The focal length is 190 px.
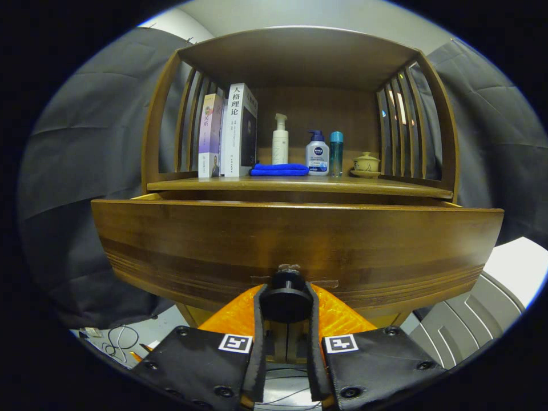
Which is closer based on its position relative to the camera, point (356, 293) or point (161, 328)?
point (356, 293)

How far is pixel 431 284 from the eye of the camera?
12.5 cm

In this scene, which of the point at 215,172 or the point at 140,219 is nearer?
the point at 140,219

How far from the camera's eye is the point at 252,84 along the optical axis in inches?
19.54

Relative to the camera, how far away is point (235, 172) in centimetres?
39.2

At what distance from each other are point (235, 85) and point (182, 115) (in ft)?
0.48

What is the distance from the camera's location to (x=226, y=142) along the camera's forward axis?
0.38 meters

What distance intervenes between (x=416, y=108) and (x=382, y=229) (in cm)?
37.2

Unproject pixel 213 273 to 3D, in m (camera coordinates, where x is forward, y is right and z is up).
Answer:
(0.149, -0.054, -0.067)

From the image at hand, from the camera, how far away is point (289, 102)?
20.67 inches

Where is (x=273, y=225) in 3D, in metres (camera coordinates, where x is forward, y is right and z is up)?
(0.135, -0.001, -0.016)

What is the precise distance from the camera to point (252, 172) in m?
0.42

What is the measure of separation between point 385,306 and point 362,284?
45 millimetres

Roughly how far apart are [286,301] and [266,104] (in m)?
0.63

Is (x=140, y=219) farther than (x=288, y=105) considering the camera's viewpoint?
No

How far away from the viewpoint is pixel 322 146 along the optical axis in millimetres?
441

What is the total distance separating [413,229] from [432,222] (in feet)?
0.07

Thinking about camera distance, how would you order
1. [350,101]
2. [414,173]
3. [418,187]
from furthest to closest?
[350,101] > [414,173] > [418,187]

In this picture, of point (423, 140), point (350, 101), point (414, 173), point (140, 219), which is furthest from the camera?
point (350, 101)

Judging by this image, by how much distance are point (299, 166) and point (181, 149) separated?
279 mm

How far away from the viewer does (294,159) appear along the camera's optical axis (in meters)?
0.56

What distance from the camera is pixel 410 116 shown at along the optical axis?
11.86 inches

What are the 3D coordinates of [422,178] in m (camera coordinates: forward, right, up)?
(0.286, 0.294, 0.066)
